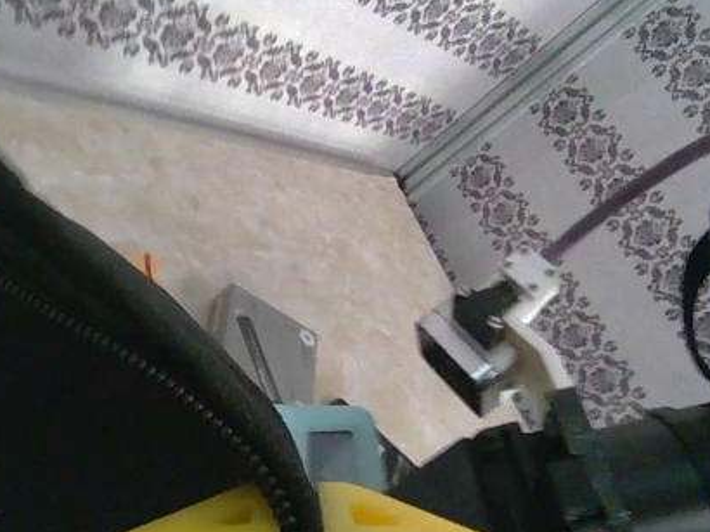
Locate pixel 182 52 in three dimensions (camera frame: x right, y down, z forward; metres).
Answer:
(-0.152, -0.188, 0.590)

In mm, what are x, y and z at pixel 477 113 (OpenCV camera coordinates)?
(157, -198, 901)

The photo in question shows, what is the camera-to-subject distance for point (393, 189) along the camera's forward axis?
882 mm

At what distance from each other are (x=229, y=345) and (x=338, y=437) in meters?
0.193

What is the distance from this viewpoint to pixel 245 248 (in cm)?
59.1

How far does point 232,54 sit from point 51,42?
165 millimetres

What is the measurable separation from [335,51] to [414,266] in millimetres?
261

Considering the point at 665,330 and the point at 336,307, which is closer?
the point at 336,307

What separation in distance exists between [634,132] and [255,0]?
470mm

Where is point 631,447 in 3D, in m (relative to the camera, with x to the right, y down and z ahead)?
(0.093, 0.061, 0.237)

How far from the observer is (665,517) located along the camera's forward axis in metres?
0.222

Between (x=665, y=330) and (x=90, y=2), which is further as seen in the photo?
(x=665, y=330)

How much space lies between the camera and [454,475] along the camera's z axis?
9.19 inches

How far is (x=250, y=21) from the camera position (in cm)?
59.6

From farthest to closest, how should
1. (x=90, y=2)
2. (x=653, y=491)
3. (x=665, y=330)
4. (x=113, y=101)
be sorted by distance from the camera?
1. (x=665, y=330)
2. (x=113, y=101)
3. (x=90, y=2)
4. (x=653, y=491)

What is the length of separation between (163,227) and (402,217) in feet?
1.261

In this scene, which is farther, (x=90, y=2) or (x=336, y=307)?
(x=336, y=307)

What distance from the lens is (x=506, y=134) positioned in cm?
89.9

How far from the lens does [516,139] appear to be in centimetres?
89.0

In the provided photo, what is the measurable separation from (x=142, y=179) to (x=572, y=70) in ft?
1.819

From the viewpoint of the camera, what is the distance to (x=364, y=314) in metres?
0.671

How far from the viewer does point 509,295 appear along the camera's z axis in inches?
10.94

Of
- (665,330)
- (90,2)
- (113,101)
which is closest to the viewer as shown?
(90,2)
